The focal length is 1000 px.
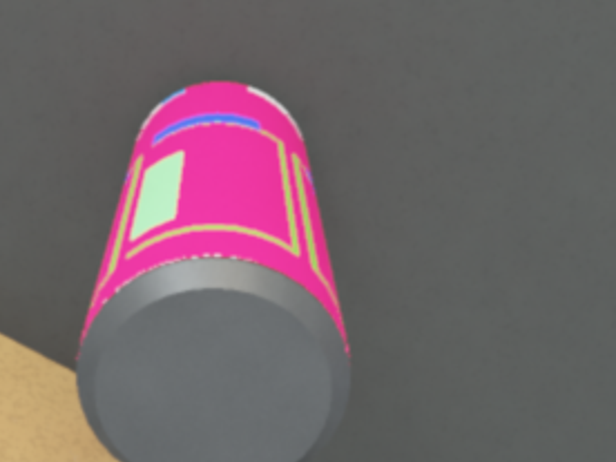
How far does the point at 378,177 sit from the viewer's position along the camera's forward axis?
0.32 meters

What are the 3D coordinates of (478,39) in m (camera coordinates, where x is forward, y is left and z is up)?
(0.302, -0.051, 0.058)

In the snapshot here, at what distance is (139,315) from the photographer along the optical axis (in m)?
0.18

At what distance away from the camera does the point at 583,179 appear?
32.2 cm

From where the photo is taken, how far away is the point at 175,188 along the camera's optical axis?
21.8 cm

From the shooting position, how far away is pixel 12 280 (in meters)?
0.32

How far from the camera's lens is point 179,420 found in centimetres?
19.0

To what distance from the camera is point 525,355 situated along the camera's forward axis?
1.138ft

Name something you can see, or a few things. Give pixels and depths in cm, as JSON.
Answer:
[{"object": "can", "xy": [215, 302], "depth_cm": 18.1}]

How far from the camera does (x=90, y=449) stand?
30.7 cm
